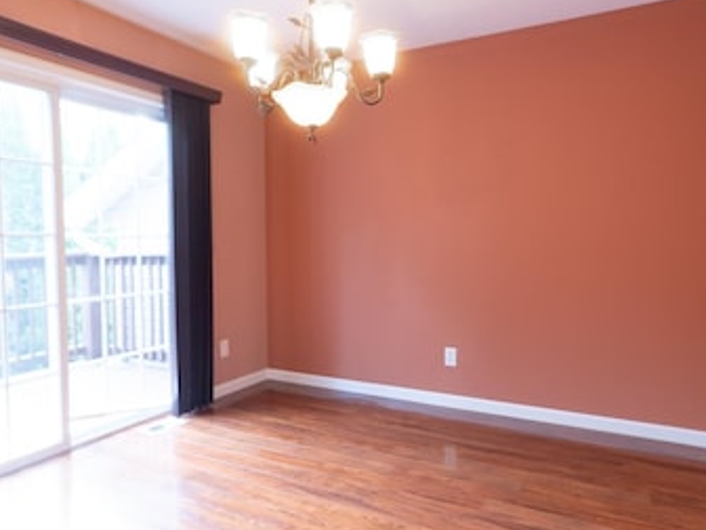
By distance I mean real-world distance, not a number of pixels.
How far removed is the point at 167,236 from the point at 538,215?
2.39 metres

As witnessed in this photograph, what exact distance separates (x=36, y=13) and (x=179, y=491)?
2.44 meters

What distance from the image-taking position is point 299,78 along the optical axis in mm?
1986

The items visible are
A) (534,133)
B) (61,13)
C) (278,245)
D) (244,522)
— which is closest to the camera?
(244,522)

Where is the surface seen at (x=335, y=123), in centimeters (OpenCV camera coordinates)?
(-13, -105, 391)

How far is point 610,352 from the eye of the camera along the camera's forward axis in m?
3.14

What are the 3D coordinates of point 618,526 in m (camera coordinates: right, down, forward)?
(1.08, 1.06, 2.17)

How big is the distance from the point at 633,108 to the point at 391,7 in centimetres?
149

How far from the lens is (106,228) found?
3253mm

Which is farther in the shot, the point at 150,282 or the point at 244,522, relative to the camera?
the point at 150,282

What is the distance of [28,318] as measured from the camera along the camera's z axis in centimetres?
279

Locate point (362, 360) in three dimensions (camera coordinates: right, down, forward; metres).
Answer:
(0.08, 0.71, 4.01)

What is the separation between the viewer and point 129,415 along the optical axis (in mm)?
3405

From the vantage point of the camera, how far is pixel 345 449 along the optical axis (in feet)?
9.82

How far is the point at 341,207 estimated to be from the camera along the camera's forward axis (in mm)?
3991

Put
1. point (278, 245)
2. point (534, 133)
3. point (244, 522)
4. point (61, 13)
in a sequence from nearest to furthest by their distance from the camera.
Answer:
point (244, 522) → point (61, 13) → point (534, 133) → point (278, 245)

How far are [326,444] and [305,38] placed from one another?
7.03 ft

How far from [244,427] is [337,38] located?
2.45m

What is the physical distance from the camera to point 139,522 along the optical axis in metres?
2.25

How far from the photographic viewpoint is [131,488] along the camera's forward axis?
254 cm

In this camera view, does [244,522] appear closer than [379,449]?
Yes

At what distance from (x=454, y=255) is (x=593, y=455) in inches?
56.6

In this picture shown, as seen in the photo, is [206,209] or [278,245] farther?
[278,245]
